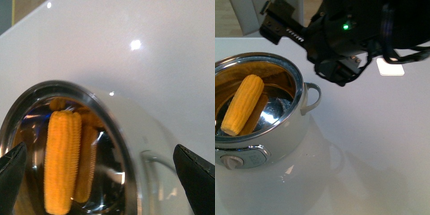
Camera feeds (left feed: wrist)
- the corn seen at (62, 156) side relative to gripper (left/right): left
- the corn seen at (62, 156) vertical displacement from end effector boresight, wrist camera: down 12.3 centimeters
- the corn seen at (62, 156) forward distance from tips along the approach axis: 11.7 centimeters
